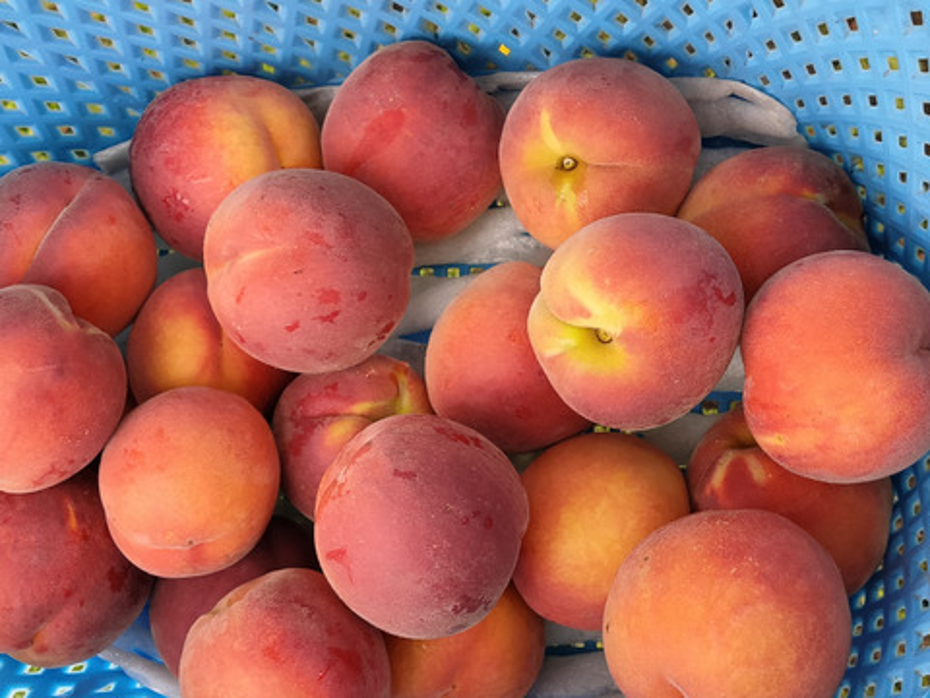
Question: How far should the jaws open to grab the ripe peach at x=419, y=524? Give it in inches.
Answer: 2.8

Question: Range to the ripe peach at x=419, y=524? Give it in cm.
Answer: 43.0

